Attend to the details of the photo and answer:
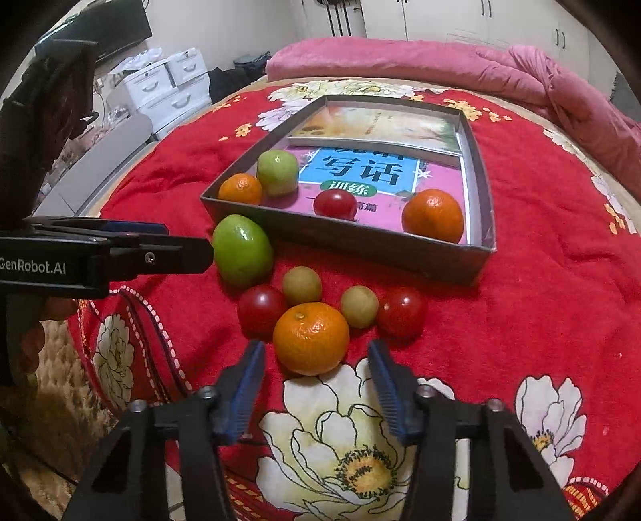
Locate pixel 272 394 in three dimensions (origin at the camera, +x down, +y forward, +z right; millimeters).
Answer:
(64, 127, -26)

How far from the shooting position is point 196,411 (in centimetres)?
6.4

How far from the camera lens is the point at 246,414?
7.8cm

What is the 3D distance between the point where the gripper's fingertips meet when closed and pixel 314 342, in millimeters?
12

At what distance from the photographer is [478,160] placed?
0.571 feet

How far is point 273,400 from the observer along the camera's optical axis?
0.125 meters

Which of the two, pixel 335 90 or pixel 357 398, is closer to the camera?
pixel 357 398

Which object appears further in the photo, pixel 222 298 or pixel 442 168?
pixel 442 168

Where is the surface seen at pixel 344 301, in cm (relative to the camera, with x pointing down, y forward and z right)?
(1.2, 13.9, 1.5)

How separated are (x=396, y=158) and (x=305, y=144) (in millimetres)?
108

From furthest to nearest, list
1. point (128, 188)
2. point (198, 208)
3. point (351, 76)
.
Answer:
point (351, 76)
point (128, 188)
point (198, 208)

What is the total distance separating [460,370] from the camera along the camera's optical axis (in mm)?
110

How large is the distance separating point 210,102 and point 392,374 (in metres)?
1.739

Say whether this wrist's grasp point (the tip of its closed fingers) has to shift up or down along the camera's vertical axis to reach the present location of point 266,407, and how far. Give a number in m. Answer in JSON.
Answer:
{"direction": "down", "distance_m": 0.034}

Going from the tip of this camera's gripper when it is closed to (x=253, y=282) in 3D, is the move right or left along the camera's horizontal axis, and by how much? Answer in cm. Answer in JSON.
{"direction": "left", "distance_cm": 4.5}

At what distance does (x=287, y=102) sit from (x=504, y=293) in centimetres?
46.0

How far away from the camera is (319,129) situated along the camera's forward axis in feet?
0.887

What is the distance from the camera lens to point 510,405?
87 mm

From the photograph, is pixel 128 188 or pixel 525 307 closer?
pixel 525 307

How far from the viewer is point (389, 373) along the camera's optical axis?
0.087m

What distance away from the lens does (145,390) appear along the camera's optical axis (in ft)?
0.447

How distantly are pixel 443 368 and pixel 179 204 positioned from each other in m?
0.290

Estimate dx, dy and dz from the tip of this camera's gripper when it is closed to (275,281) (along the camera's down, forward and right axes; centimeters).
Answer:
(-3.6, 3.6, -3.0)

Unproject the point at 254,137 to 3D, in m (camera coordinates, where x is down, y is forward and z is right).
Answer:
(-0.202, 0.297, -0.090)

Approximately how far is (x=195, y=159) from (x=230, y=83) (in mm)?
1451

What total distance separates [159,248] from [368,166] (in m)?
0.202

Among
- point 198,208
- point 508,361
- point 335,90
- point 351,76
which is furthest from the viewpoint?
point 351,76
